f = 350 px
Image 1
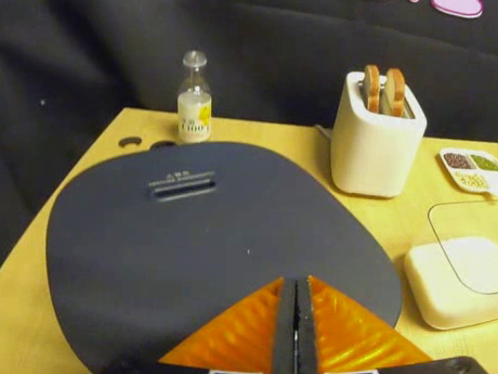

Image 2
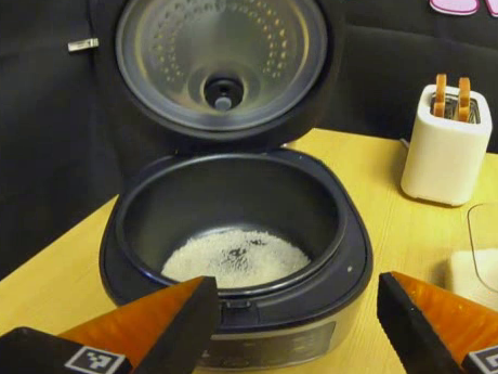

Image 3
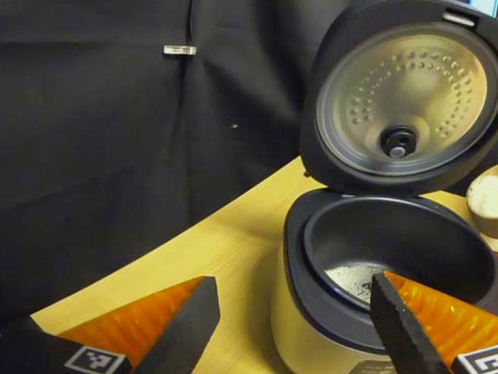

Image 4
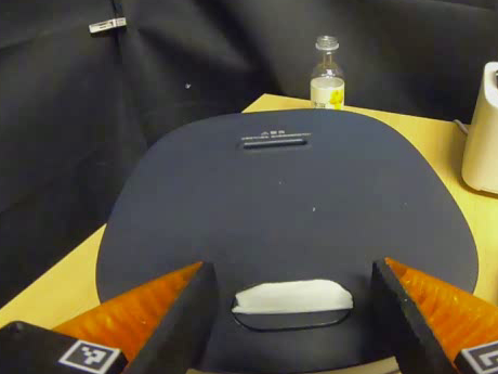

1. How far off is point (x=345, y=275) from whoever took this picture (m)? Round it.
0.17
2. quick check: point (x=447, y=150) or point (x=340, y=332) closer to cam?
point (x=340, y=332)
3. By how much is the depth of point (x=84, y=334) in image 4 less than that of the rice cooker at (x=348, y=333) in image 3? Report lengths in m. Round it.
0.13
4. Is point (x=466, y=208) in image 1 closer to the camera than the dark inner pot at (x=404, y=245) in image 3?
No
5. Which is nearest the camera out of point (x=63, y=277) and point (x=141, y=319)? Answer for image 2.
point (x=141, y=319)
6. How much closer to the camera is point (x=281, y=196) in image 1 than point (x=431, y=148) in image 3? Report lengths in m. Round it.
0.10
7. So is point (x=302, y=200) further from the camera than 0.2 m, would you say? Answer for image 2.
Yes
